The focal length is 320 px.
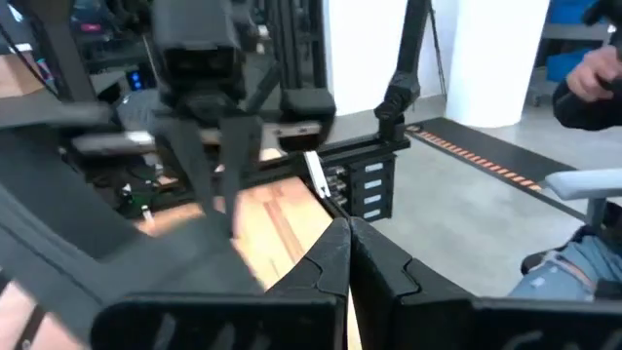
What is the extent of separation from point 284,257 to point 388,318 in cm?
42.2

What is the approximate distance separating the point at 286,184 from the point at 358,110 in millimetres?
2948

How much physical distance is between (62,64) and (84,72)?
0.029m

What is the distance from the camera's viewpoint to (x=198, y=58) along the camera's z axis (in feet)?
0.658

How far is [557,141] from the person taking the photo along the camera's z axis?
2643 millimetres

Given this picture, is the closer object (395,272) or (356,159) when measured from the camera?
(395,272)

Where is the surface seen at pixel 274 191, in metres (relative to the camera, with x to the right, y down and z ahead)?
(-0.074, 0.033, 0.636)

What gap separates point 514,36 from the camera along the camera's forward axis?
268.7 cm

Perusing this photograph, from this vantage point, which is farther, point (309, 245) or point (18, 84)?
point (18, 84)

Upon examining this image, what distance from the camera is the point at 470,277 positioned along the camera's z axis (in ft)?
4.669

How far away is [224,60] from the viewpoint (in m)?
0.207

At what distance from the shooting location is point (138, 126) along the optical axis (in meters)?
0.222

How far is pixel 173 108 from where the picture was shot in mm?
221

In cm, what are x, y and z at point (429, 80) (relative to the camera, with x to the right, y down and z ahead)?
(136.6, -109.1, 362.8)

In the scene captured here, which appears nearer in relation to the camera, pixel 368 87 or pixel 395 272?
pixel 395 272

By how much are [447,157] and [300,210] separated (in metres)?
2.262

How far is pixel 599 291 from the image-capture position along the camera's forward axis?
0.580 metres

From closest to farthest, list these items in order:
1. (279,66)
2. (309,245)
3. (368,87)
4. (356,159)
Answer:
(309,245), (279,66), (356,159), (368,87)

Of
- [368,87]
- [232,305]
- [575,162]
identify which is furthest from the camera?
[368,87]

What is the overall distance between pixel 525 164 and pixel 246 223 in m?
2.493

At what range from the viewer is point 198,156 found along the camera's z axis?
0.214m

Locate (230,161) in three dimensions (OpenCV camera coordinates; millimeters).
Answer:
(-54, -9, 214)

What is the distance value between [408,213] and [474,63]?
1.876 m
